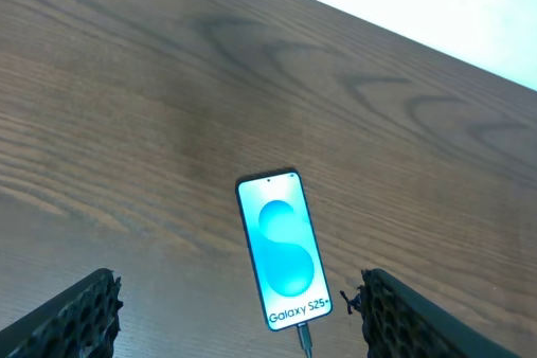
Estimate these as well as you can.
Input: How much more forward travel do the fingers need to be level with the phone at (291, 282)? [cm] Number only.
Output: 20.0
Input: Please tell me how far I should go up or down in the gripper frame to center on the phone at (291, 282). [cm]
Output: 19.3 down
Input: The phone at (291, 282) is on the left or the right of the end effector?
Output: right
